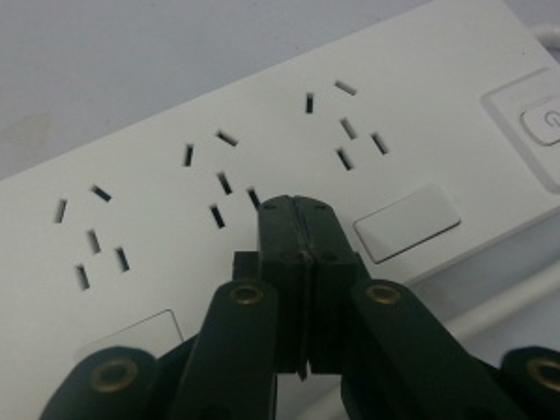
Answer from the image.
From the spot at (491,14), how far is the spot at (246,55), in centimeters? 9.4
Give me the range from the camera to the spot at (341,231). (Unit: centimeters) 8.5
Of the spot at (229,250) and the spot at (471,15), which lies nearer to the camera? spot at (229,250)
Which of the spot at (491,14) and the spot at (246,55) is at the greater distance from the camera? spot at (246,55)
